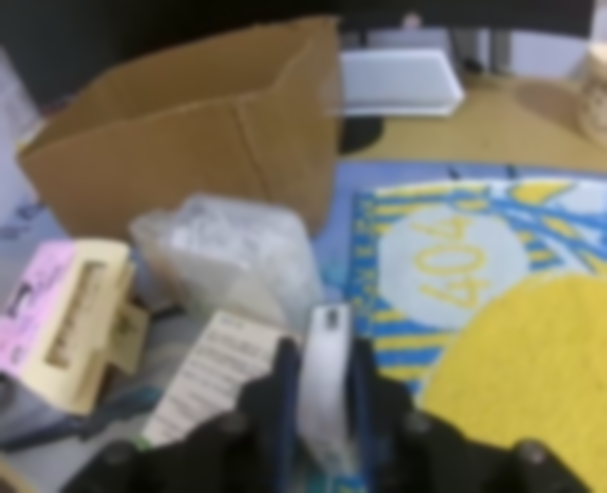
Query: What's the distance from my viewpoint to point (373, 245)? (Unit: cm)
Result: 22.6
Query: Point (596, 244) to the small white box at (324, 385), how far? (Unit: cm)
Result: 20.1
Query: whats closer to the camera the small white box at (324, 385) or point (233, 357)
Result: small white box at (324, 385)
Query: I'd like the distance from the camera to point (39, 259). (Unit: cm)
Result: 22.8
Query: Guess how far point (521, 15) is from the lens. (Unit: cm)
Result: 22.9
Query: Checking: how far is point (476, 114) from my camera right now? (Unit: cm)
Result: 31.9
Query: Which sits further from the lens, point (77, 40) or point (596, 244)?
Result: point (77, 40)
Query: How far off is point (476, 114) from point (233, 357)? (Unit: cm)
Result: 31.3
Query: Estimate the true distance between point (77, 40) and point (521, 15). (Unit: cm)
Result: 42.2
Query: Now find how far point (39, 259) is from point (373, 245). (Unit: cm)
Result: 23.7
